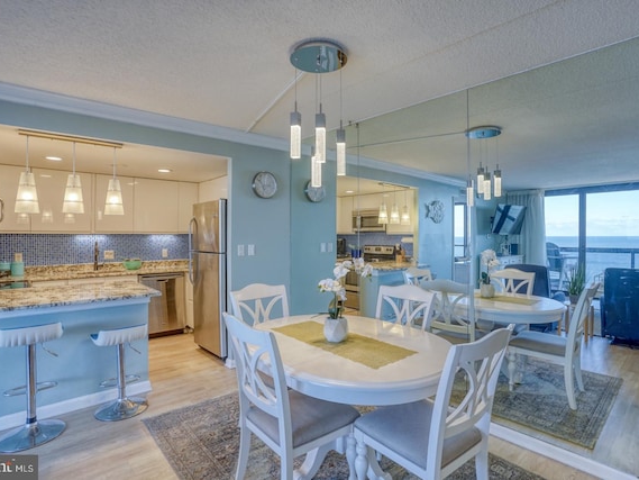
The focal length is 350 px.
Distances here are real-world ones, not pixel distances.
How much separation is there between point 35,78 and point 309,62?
1829 millimetres

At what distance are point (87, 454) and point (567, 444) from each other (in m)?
3.01

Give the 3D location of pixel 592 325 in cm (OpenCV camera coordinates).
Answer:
(205, 64, 259)

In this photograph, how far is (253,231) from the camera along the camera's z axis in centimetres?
369

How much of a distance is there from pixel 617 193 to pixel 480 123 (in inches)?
45.5

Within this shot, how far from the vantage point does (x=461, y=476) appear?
6.34 ft

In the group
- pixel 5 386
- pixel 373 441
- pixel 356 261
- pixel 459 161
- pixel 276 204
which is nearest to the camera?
pixel 373 441

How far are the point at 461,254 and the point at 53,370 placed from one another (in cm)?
340

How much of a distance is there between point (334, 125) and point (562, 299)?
7.97ft

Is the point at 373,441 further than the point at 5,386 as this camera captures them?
No

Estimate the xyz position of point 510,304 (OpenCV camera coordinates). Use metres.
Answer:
(1.47, 0.49, 2.66)

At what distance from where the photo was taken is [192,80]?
7.68ft

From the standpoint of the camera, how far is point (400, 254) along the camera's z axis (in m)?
5.33

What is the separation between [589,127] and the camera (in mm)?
2566

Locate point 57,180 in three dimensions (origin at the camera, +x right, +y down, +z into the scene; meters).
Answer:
(-3.16, -0.72, 4.18)

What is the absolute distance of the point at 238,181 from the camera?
359 centimetres

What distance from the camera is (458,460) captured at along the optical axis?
1.46 m

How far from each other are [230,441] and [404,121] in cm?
297

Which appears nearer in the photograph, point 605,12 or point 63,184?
point 605,12

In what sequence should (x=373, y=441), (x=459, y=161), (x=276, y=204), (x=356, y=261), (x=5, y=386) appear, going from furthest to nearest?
(x=276, y=204) → (x=459, y=161) → (x=5, y=386) → (x=356, y=261) → (x=373, y=441)

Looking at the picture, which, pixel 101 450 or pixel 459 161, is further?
pixel 459 161

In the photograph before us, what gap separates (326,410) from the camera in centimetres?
172

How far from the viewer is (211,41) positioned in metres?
1.86
